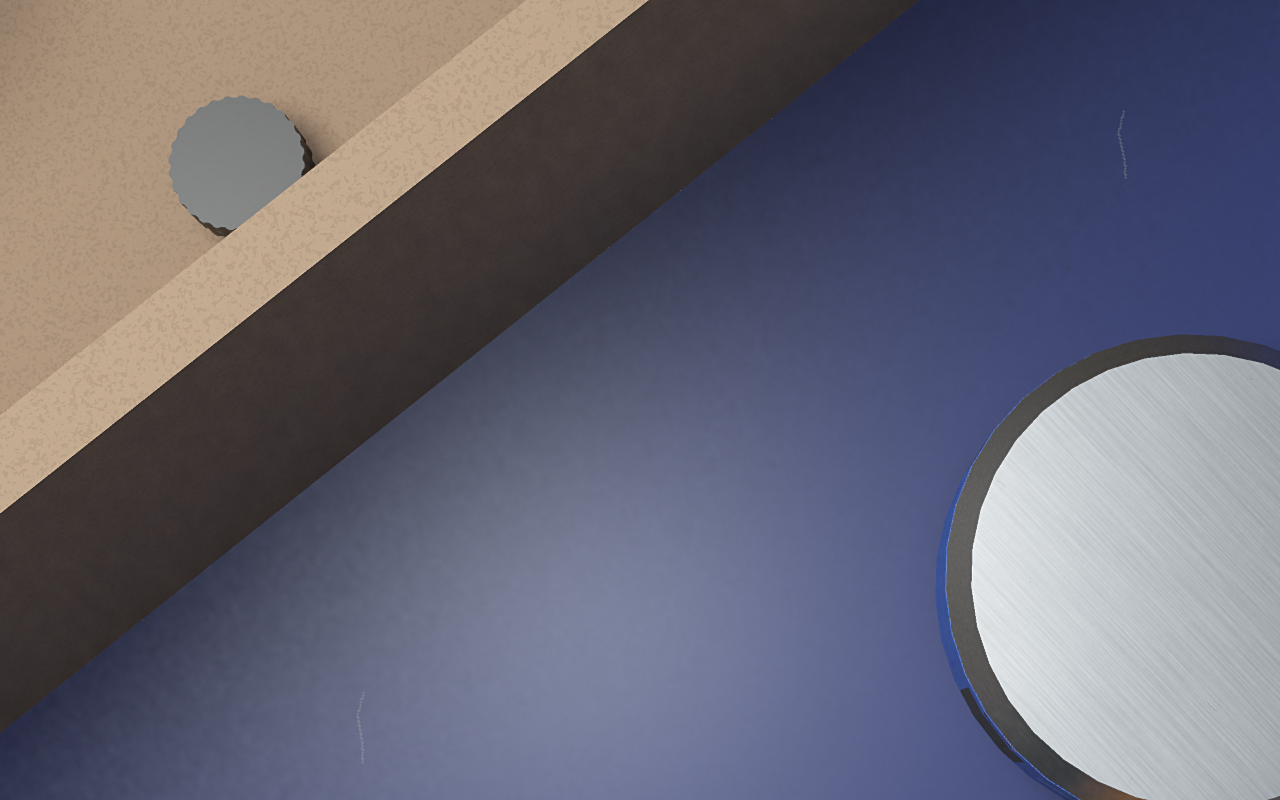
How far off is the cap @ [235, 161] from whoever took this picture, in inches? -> 18.0
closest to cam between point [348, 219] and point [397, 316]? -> point [348, 219]
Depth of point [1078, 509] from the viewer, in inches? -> 16.5
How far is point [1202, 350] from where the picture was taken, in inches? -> 16.7
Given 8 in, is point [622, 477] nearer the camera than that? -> no
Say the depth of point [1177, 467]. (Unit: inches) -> 16.5
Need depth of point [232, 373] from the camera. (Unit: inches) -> 14.3
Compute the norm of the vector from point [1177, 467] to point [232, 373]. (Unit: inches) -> 6.4
